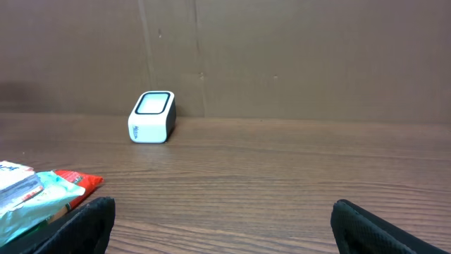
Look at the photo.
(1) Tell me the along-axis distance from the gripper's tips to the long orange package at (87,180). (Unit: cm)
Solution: 22.8 centimeters ahead.
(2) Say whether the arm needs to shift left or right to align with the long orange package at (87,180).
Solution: Left.
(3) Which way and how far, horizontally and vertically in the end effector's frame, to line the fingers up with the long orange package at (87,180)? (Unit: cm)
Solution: Shift 22.5 centimeters left and 16.5 centimeters down.
